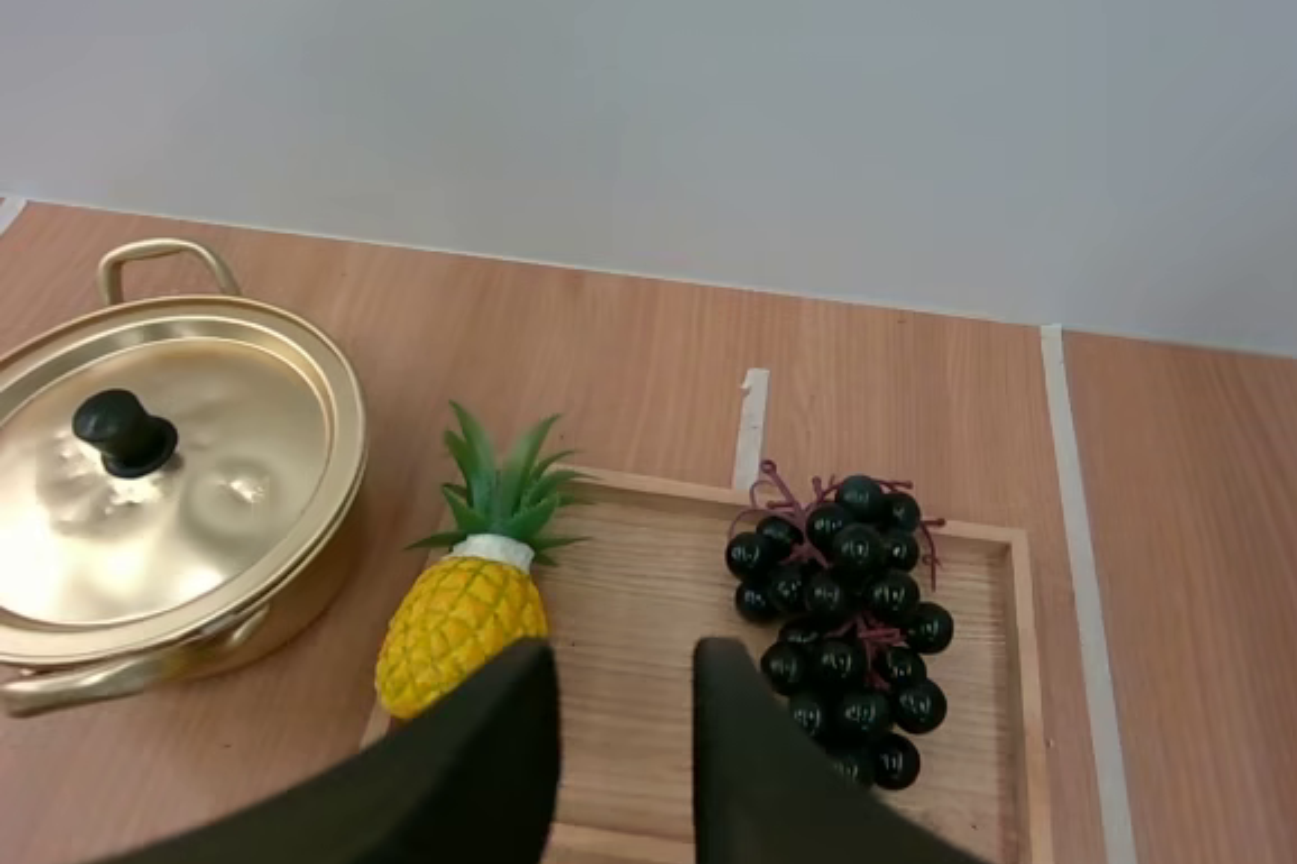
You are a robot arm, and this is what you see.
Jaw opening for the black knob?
~0.9 inches.
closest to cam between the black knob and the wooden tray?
The black knob.
